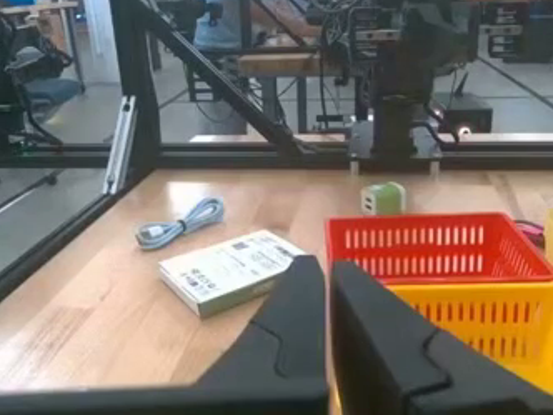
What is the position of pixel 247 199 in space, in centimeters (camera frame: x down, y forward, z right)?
(-1.1, 68.0, -3.6)

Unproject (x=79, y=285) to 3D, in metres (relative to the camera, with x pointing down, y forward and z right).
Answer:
(0.070, 0.494, -0.178)

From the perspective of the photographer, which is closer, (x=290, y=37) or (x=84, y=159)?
(x=84, y=159)

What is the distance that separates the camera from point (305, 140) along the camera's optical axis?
85.9 centimetres

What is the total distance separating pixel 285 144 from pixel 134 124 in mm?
216

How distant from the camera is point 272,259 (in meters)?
0.490

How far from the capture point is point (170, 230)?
57.4 centimetres

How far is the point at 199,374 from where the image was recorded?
1.220 feet

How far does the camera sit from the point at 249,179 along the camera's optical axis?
750mm

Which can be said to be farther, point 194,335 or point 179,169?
point 179,169

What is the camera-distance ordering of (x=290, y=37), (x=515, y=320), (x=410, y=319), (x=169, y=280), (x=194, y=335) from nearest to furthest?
(x=410, y=319), (x=515, y=320), (x=194, y=335), (x=169, y=280), (x=290, y=37)

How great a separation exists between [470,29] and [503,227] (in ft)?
0.736

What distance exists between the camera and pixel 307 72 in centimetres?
198.4

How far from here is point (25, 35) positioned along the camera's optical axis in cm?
86.2

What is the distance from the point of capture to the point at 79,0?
13.193 feet

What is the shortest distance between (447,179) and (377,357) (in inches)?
26.46

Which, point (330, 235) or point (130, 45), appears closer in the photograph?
point (330, 235)

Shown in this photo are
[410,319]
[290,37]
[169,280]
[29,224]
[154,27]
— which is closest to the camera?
[410,319]

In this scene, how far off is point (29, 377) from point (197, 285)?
139 mm

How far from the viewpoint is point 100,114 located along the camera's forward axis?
12.003ft

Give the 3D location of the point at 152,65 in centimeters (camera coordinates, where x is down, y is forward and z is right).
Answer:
(-20.5, 78.7, -17.9)

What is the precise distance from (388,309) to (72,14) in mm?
4465

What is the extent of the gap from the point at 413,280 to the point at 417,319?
39.1 centimetres
